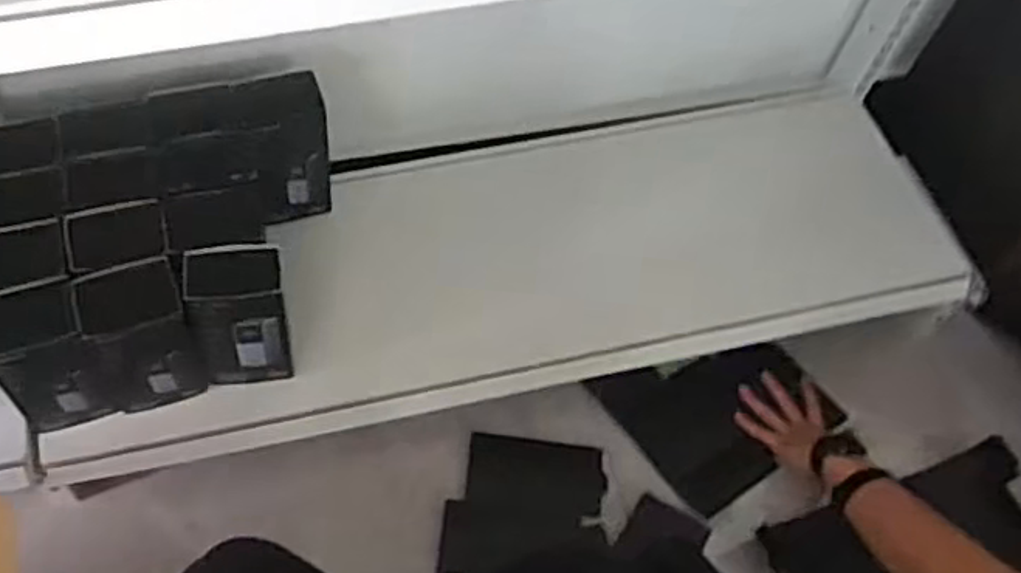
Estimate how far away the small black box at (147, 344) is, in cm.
101.1
